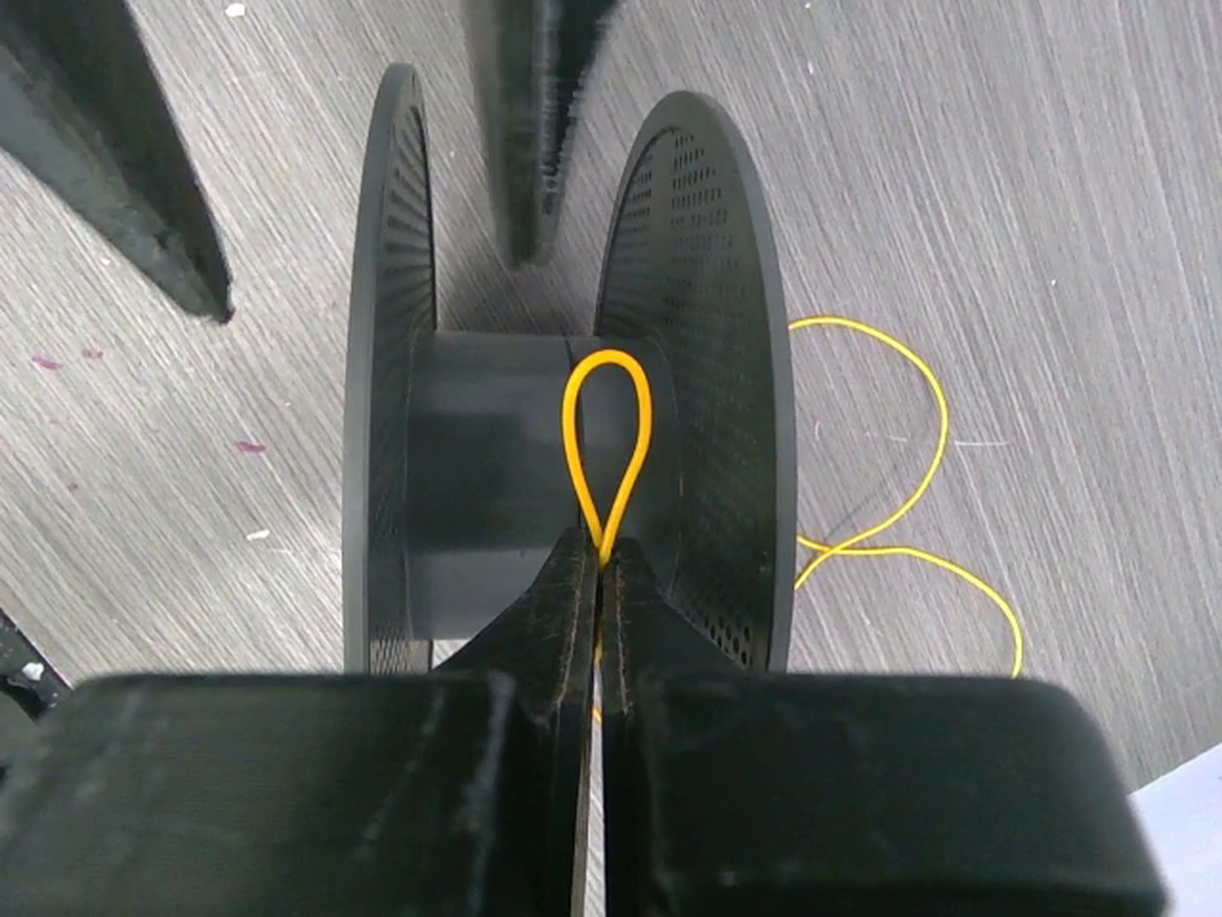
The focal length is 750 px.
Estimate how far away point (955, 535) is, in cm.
35.0
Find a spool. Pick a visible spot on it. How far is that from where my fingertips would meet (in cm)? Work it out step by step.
Where the fingertips would meet: pixel (599, 548), depth: about 14.9 cm
Spool: pixel (461, 501), depth: about 16.5 cm
Forward = object depth - fingertip depth = 16.5 - 14.9 = 1.6 cm
Right of the fingertips: about -3.1 cm
Down from the fingertips: about -0.8 cm
Straight-line distance = sqrt(forward^2 + right^2 + down^2) = sqrt(1.6^2 + (-3.1)^2 + (-0.8)^2) = 3.6 cm
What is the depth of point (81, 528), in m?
0.281
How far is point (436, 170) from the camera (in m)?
0.272
